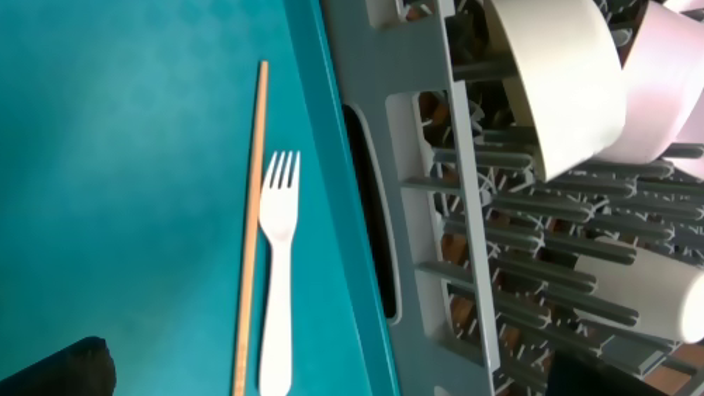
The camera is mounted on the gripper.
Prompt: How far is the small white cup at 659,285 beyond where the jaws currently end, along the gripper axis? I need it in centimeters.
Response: 21.1 centimeters ahead.

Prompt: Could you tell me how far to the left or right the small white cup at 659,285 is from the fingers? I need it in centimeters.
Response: 25.1 centimeters right to line up with the small white cup at 659,285.

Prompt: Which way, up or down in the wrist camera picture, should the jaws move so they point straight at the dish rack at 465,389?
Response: Move down in the image.

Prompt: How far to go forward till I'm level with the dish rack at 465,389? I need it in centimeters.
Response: 12.6 centimeters ahead.

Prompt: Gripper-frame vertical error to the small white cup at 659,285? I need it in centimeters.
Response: The gripper's vertical error to the small white cup at 659,285, expressed in its own frame, is 13.8 centimeters down.

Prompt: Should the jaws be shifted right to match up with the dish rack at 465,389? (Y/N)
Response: Y

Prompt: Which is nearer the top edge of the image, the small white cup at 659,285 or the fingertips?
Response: The small white cup at 659,285 is nearer the top of the image than the fingertips.

